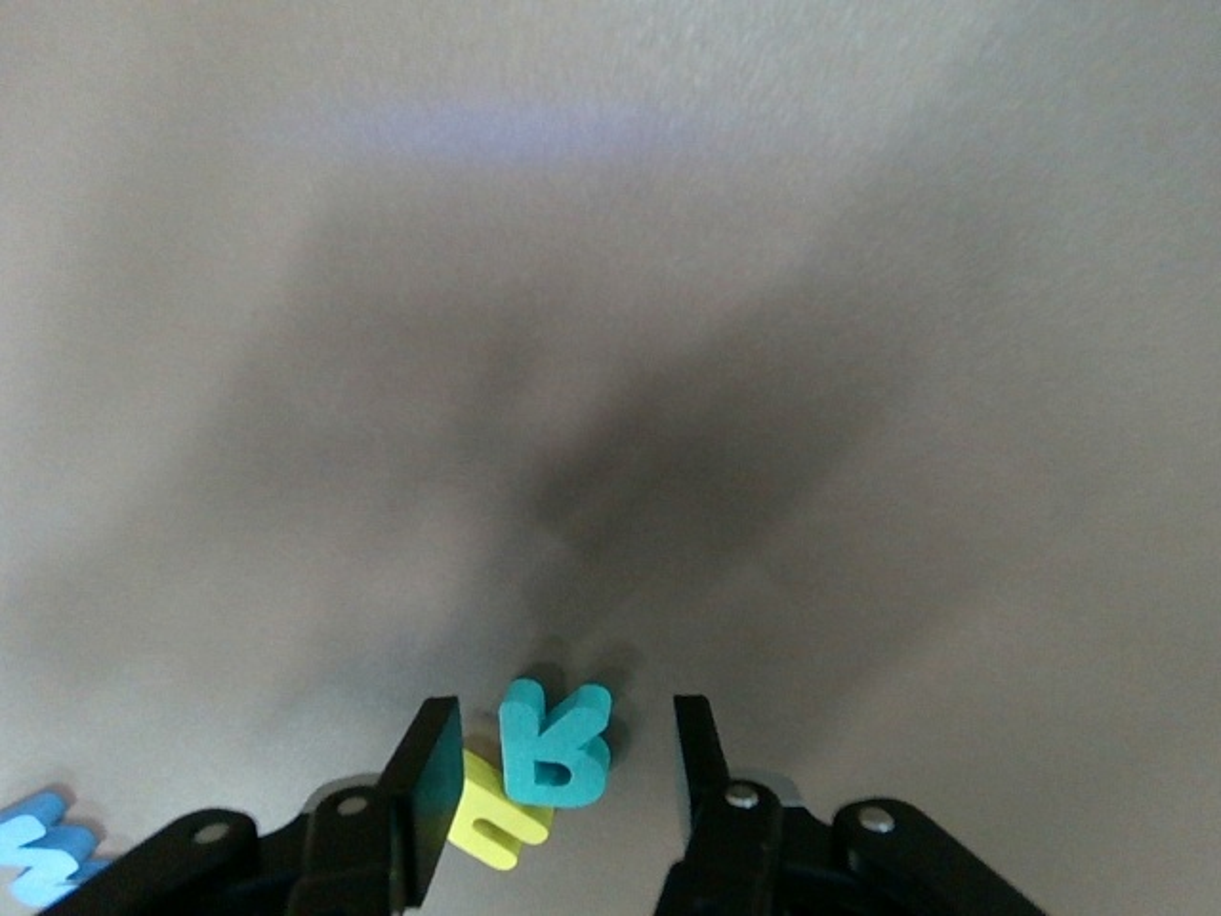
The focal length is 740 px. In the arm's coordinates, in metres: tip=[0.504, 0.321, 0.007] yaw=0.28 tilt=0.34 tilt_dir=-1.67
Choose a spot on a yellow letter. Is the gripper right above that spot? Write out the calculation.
Yellow letter: pixel (487, 825)
Going straight down, the gripper lands at: (570, 710)
Gap right in the picture ≈ -0.024 m
Gap up in the picture ≈ -0.045 m
Picture right, in the arm's axes = (cos(yaw), sin(yaw)) = (cos(0.28), sin(0.28)) = (0.961, 0.276)
Picture up, in the arm's axes = (-sin(yaw), cos(yaw)) = (-0.276, 0.961)
Move = gap right · picture right + gap up · picture up = -0.024 · (0.961, 0.276) + (-0.045) · (-0.276, 0.961) = (-0.011, -0.050) m
Target = tip + move = (0.504, 0.321) + (-0.011, -0.050) = (0.493, 0.271) m
Length of the move = √((-0.011)² + (-0.050)²) = 0.051 m
Lined up (within 0.02 m)? 0.051 ≥ 0.02, so no
